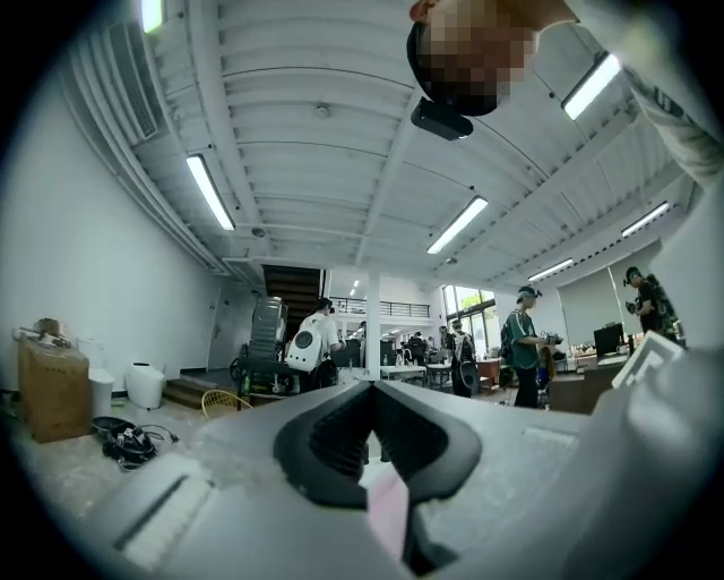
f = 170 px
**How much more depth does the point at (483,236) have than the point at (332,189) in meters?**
about 0.54 meters

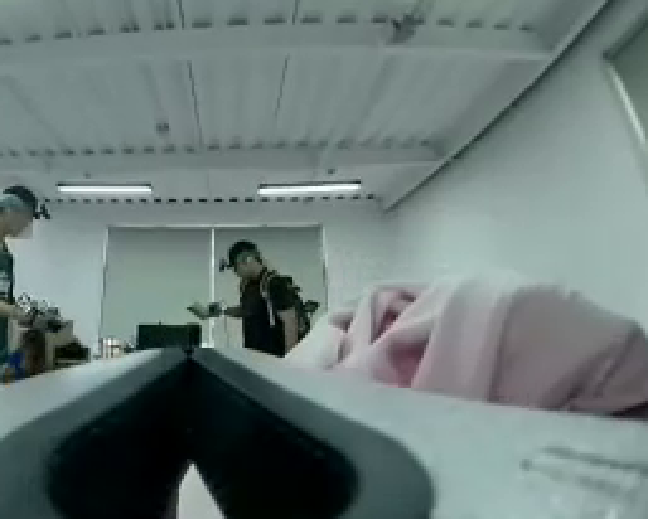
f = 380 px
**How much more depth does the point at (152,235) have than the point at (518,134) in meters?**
about 1.19 meters

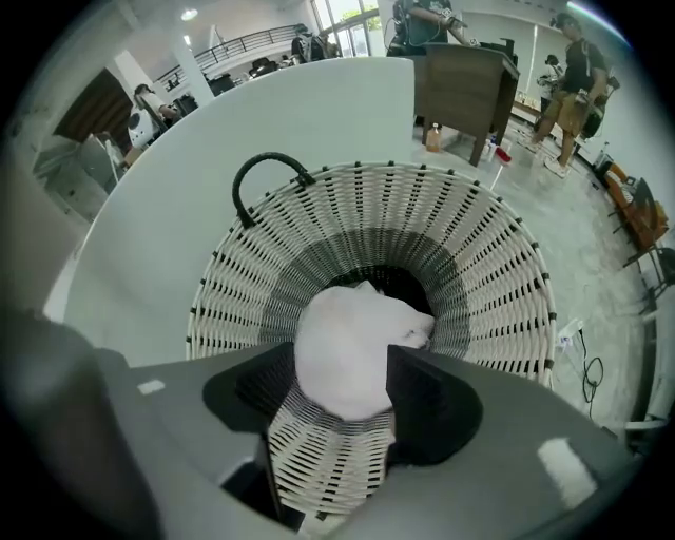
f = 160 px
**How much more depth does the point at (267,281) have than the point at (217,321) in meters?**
about 0.09 meters

